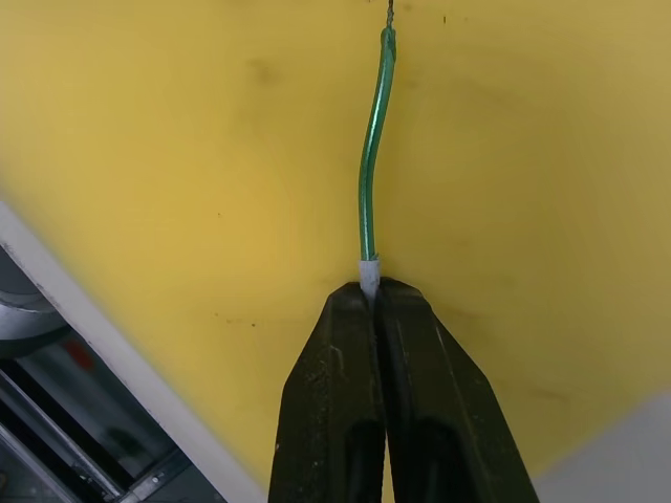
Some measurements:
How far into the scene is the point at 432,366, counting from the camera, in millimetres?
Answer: ~66 mm
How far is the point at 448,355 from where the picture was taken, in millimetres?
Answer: ~69 mm
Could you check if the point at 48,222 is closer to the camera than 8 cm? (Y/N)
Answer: N
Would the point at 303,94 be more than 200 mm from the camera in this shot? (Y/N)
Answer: N
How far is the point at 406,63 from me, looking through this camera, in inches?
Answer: ~3.5 in
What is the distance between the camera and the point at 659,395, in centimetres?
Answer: ~9.7 cm
